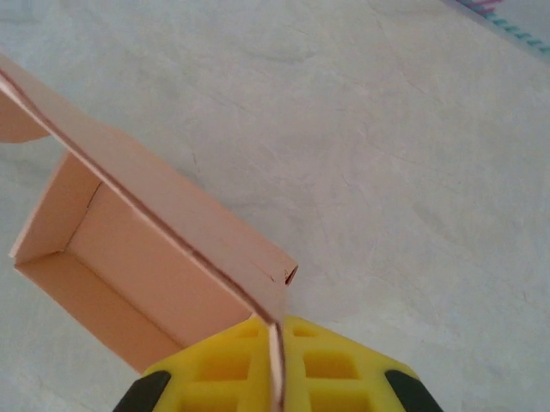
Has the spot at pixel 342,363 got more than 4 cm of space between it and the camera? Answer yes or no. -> Yes.
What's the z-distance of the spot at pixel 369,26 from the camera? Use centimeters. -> 30.2 cm.
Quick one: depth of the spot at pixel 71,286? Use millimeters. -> 211 mm.
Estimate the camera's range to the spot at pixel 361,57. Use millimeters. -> 295 mm.
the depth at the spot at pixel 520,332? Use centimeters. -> 24.9 cm.
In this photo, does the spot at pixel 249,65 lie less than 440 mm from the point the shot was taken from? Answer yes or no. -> Yes.
